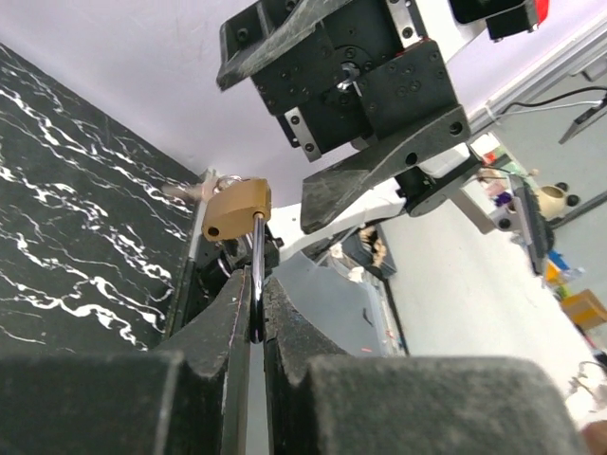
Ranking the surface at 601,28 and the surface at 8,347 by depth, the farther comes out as the surface at 601,28.
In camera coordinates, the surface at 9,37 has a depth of 60.5 cm.
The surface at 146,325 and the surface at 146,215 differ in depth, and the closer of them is the surface at 146,325.
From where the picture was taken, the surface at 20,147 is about 51.2 cm away.
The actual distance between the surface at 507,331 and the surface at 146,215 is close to 234.2 cm.
